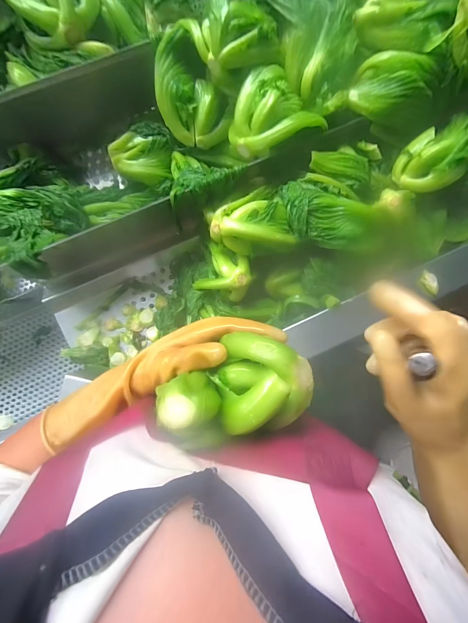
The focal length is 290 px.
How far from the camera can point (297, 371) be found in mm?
218

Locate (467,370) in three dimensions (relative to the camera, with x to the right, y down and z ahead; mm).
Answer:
(173, 44, 213)

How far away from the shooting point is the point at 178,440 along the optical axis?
0.741ft

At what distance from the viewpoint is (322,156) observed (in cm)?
47.3

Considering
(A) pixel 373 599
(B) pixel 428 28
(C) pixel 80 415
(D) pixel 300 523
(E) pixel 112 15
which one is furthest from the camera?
(E) pixel 112 15

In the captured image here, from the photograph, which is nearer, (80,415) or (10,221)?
(80,415)

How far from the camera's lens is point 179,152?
0.543 m

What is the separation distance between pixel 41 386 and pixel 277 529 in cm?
65.7

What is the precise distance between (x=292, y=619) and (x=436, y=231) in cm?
59.9

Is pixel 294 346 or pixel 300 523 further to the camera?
pixel 294 346

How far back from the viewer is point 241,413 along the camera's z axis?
0.745 ft

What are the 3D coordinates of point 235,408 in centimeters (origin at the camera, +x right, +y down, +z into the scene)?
(0.1, 7.8, 23.1)

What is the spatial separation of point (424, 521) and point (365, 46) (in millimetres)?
661

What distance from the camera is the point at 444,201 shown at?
0.511m

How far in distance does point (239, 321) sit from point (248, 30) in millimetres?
464

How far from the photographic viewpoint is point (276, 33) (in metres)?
0.465

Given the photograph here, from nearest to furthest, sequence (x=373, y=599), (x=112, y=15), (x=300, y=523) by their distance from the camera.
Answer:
(x=373, y=599)
(x=300, y=523)
(x=112, y=15)

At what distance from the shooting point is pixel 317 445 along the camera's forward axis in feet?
0.802

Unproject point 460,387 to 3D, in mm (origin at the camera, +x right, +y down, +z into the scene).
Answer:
(169, 57, 214)

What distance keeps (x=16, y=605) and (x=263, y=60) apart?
25.72 inches

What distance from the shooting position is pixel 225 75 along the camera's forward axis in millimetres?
472

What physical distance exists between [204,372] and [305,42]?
1.794ft

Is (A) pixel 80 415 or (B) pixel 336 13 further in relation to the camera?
(B) pixel 336 13
